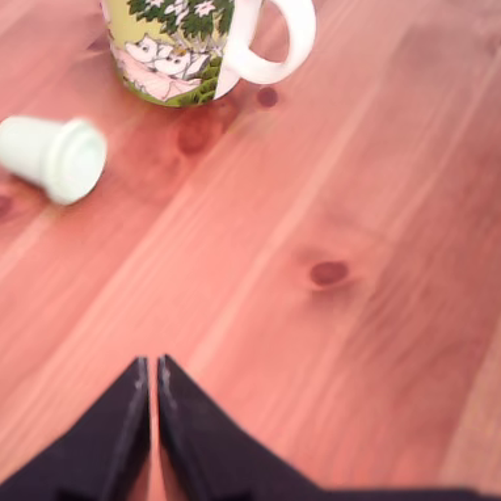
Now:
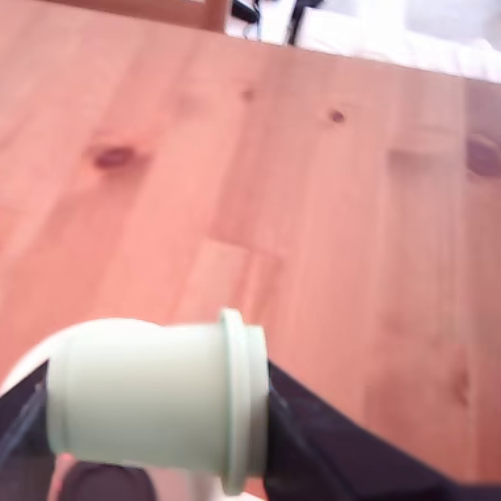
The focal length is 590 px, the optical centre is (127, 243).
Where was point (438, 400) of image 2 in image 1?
[471, 48]
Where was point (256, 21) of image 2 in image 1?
out of view
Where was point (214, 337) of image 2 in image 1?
moved
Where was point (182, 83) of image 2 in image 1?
out of view
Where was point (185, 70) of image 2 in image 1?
out of view
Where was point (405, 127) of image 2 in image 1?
out of view
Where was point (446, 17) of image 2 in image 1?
out of view
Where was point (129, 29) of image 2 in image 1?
out of view
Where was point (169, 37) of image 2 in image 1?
out of view
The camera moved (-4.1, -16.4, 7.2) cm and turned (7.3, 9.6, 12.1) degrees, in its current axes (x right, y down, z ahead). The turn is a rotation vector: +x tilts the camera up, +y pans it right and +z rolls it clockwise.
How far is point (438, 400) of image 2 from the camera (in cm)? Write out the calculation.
Match in image 1: (471, 48)
Lens distortion: small
With the camera's turn undone = (471, 48) rotated by (-7.3, -9.6, -12.1) degrees = (305, 89)
Disparity in y = 89 − 400 = -311 px
Pixels from centre = 89 − 243 = -154 px
Depth = (focal length × move down − pixels from centre × move ahead) ÷ disparity = (590 × (-16.4) − (-154) × 7.2) ÷ (-311) = (-9676 − (-1108.8)) ÷ (-311) = -8567.2 ÷ (-311) = 27.5 cm
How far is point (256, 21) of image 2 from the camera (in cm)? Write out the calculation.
Match in image 1: out of view, so can't triangulate
Depth ≈ 109.9 cm
